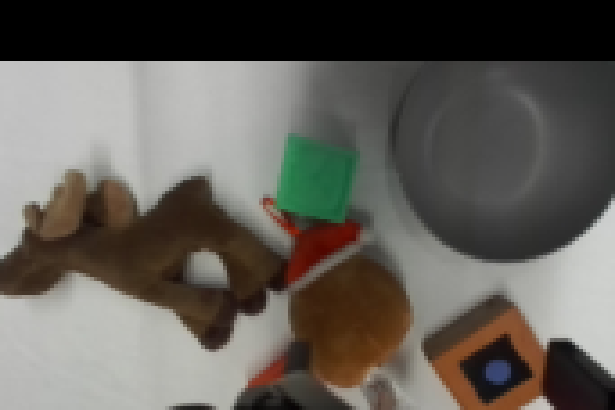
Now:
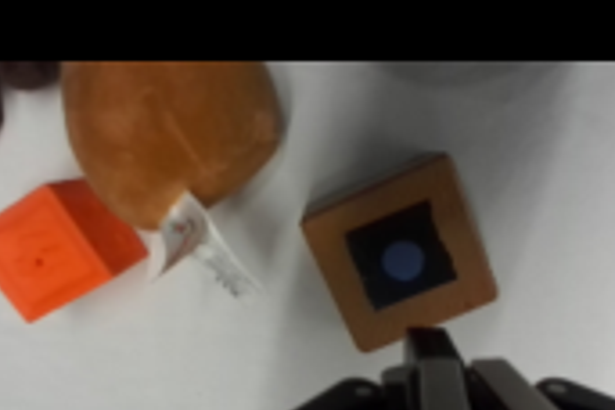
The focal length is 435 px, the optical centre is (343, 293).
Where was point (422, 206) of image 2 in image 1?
[504, 337]
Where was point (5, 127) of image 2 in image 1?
[233, 333]
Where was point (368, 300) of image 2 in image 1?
[480, 399]
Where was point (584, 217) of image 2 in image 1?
[605, 312]
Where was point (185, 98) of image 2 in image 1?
[375, 323]
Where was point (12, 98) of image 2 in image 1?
[237, 317]
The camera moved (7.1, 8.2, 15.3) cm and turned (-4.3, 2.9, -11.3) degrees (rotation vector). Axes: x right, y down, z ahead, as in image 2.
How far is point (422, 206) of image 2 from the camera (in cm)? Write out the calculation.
Match in image 1: (504, 337)
Lens distortion: small
With the camera's turn undone = (504, 337) rotated by (4.3, -2.9, 11.3) degrees = (470, 332)
Parallax in y = 332 - 206 = 126 px
Pixels from centre = 332 - 293 = 39 px
Depth = (focal length * move down - pixels from centre * move ahead) / parallax = (435 * 8.2 - 39 * 15.3) / 126 = (3567 - 596.7) / 126 = 2970.3 / 126 = 23.6 cm
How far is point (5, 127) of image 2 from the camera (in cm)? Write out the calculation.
Match in image 1: (233, 333)
Lens distortion: small
With the camera's turn undone = (233, 333) rotated by (4.3, -2.9, 11.3) degrees = (207, 276)
Parallax in x = 207 - 5 = 202 px
Pixels from centre = 207 - 343 = -136 px
Depth = (focal length * move right - pixels from centre * move ahead) / parallax = (435 * 7.1 - (-136) * 15.3) / 202 = (3088.5 - (-2080.8)) / 202 = 5169.3 / 202 = 25.6 cm
